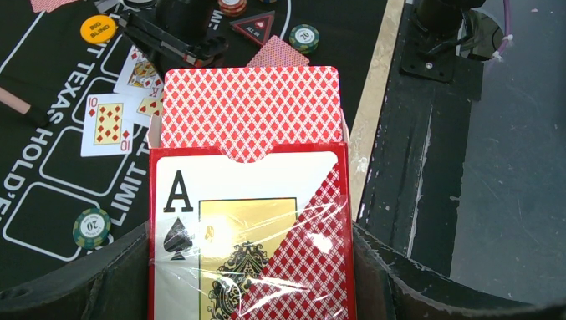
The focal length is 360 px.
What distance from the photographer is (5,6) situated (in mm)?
512

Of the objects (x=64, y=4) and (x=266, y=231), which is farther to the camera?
(x=64, y=4)

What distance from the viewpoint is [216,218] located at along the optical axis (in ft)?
0.361

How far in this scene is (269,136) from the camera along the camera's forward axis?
119mm

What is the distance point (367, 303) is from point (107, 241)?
0.373 m

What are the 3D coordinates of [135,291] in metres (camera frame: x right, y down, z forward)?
(-0.043, 0.038, 0.101)

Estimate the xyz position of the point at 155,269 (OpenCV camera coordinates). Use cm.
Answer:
(-3.8, 3.3, 10.6)

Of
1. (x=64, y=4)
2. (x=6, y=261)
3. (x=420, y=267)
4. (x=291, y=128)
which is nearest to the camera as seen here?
(x=420, y=267)

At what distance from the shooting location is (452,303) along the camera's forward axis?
6.6 centimetres

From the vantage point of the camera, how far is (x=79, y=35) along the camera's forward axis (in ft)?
1.634

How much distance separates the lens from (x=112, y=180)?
1.391ft

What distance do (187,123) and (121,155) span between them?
1.170ft

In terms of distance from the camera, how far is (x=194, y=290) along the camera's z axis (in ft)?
0.343

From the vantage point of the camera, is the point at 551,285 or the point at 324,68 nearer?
the point at 324,68

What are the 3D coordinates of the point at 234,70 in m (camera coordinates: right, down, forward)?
(-0.017, -0.032, 0.128)

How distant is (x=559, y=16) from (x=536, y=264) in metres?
0.383

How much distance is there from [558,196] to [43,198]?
0.617 metres

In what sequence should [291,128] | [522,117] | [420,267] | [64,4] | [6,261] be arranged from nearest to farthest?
1. [420,267]
2. [291,128]
3. [6,261]
4. [522,117]
5. [64,4]

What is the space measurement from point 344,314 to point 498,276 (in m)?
0.380

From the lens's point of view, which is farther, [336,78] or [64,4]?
[64,4]

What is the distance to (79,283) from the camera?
0.077 metres

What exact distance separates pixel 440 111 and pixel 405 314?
0.449m

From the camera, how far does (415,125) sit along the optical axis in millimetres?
469
